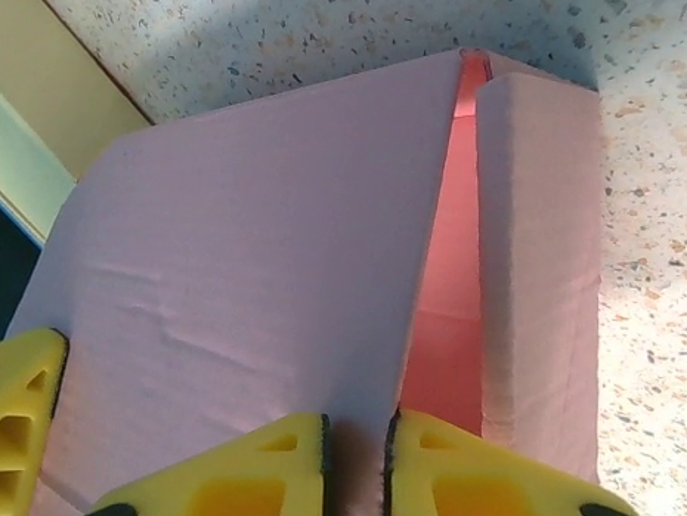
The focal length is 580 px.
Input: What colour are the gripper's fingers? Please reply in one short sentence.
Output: The gripper's fingers are yellow.
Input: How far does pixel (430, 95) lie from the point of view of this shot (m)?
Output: 0.093 meters.
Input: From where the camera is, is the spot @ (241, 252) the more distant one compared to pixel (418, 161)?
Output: Yep.
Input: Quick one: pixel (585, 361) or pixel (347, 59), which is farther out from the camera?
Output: Pixel (347, 59).
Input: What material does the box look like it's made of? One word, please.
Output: Cardboard
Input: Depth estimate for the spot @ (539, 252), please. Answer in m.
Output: 0.099 meters.
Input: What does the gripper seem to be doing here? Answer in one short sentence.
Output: It seems to be opening or closing the flap of a box.
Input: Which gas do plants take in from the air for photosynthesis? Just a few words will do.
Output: Carbon dioxide
